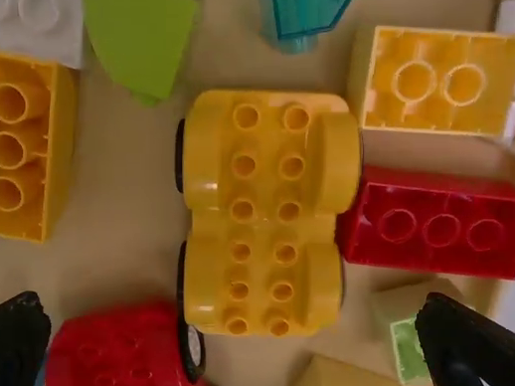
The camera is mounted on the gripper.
Operator check: the red block at pixel (438,231) left or right of TCP? Return JSON. -> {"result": "right"}
How far should I advance the hand so its fingertips are level with the red block at pixel (438,231), in millimeters? Return JSON. -> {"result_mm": 46}
